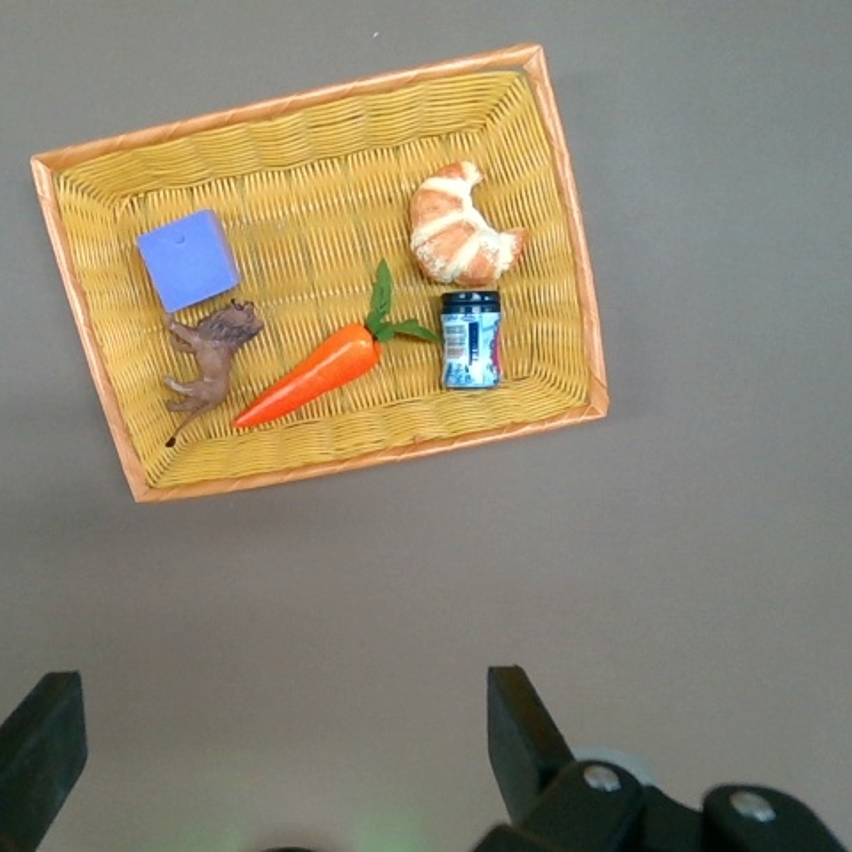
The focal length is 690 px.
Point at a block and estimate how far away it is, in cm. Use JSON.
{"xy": [185, 252], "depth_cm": 52.3}
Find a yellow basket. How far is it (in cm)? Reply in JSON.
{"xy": [307, 176], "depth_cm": 55.9}
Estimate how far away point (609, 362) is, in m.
0.586
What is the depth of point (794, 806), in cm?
9.5
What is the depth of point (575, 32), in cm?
54.5
